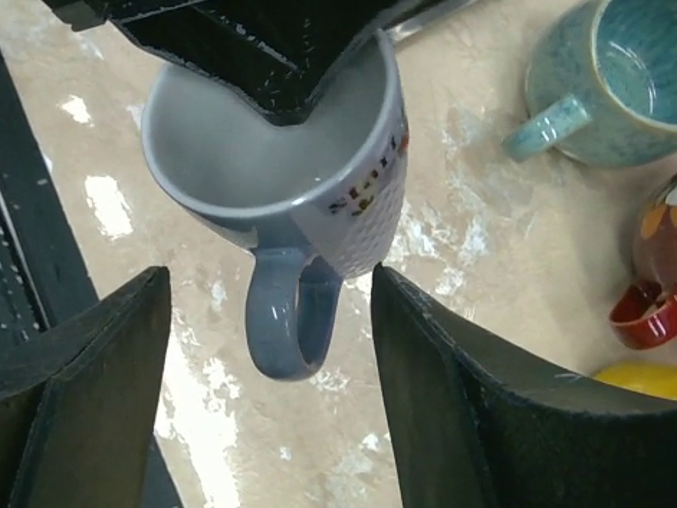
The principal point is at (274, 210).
### How far is the red handle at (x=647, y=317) from the closed-fingertip point along each camera axis (x forward, y left, z up)? Report x, y, z in mm, measured from the fingertips.
145, -198, -38

